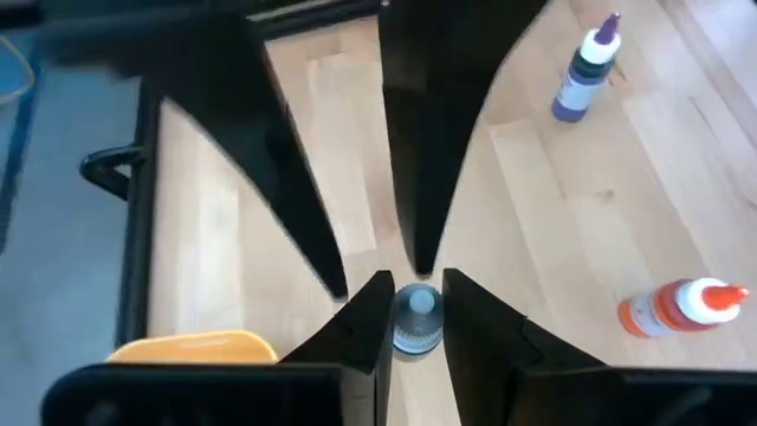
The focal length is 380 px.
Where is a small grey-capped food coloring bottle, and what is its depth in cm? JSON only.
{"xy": [415, 322], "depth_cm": 9.5}
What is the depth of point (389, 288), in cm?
9.0
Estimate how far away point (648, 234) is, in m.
0.35
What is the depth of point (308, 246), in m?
0.09
